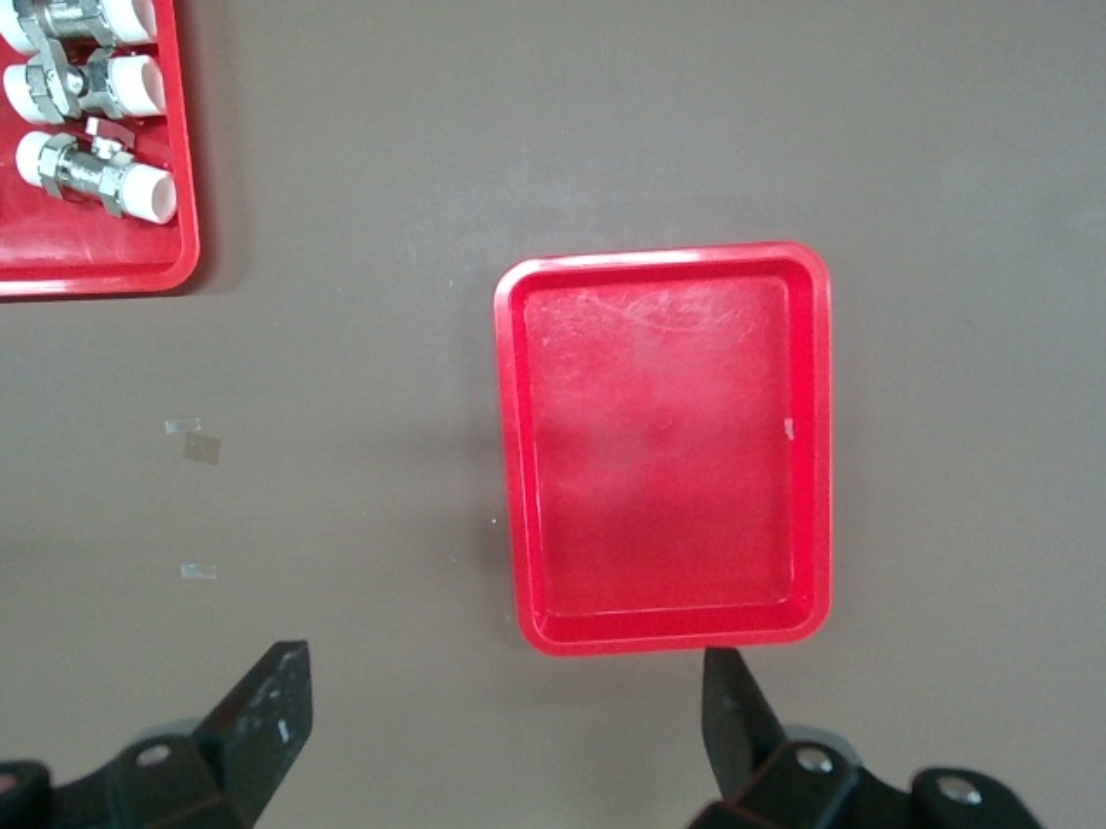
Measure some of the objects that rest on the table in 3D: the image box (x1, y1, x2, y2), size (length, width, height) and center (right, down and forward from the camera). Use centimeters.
1. red plastic tray: [494, 242, 831, 655], [32.8, 26.3, 2.9], [9.3, 3.3, 55.5] cm

